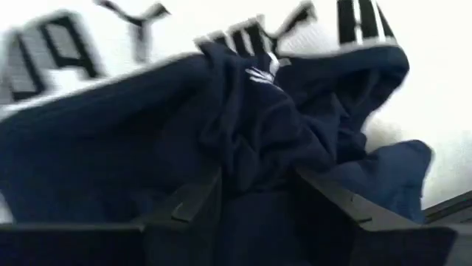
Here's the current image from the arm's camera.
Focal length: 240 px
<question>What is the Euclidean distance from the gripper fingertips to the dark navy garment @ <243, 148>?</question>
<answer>Approx. 0.02 meters.</answer>
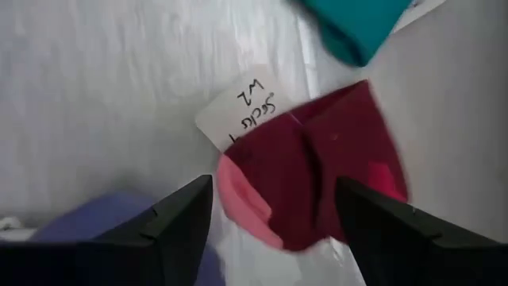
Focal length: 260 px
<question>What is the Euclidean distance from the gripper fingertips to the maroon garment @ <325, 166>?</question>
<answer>Approx. 0.05 meters.</answer>
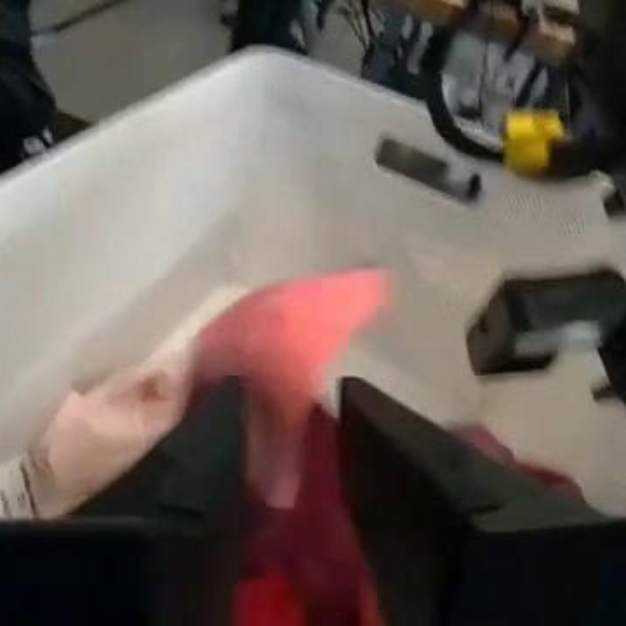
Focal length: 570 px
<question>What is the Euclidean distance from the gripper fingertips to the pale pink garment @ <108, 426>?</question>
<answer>Approx. 0.25 meters.</answer>
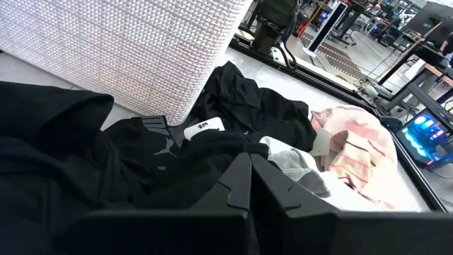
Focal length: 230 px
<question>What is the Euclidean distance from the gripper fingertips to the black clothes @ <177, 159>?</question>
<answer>Approx. 0.11 meters.</answer>
